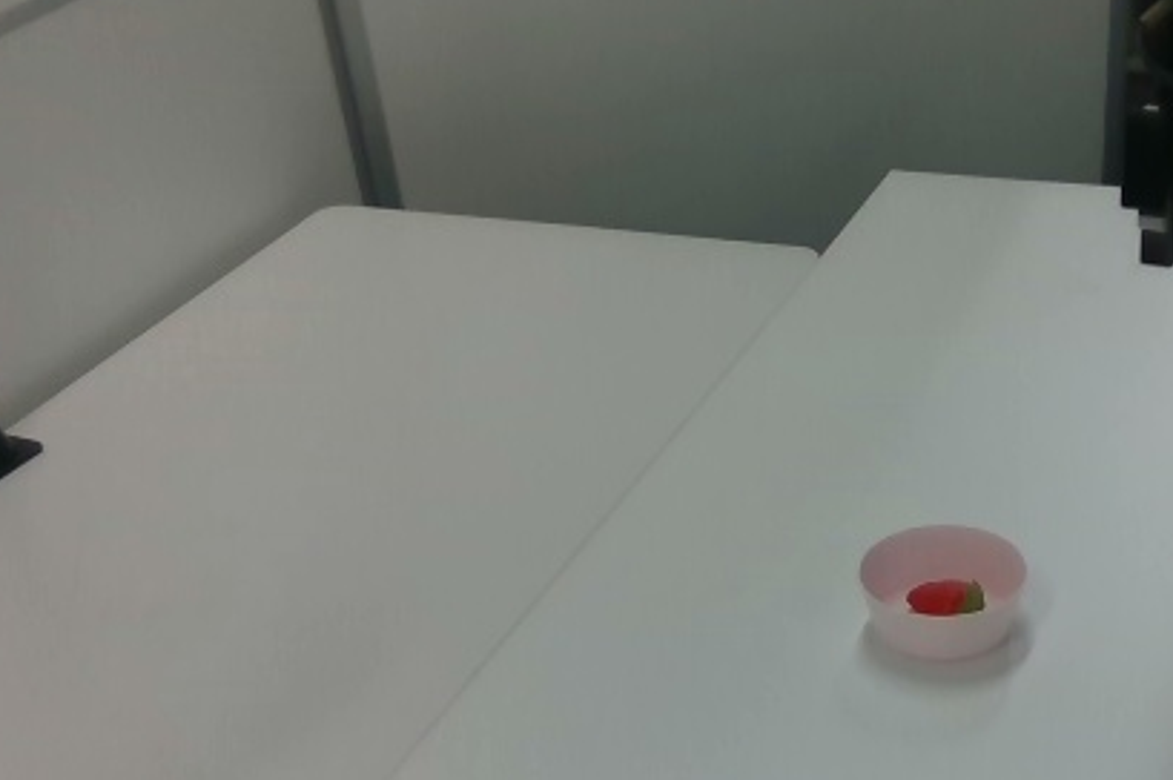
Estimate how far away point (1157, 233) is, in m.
1.036
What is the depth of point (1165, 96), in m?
1.005
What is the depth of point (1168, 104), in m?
0.992
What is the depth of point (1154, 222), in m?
1.037
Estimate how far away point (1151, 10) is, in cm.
98.1
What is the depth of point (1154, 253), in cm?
104.5
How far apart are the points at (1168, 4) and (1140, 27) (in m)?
0.025
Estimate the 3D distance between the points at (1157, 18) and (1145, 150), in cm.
7.2
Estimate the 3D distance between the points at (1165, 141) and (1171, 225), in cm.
6.3
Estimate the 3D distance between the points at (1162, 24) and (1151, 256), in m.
0.134
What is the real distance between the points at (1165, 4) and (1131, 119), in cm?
6.3
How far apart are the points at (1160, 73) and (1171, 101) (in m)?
0.018
